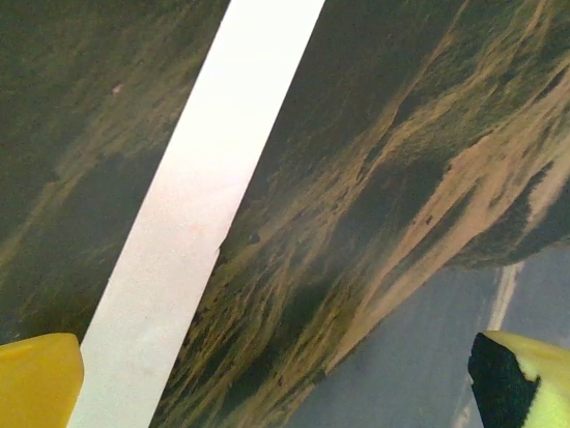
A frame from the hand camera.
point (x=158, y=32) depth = 0.114 m
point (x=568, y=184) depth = 0.144 m
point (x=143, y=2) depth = 0.113 m
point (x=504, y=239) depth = 0.138 m
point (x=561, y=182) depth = 0.143 m
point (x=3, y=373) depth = 0.071 m
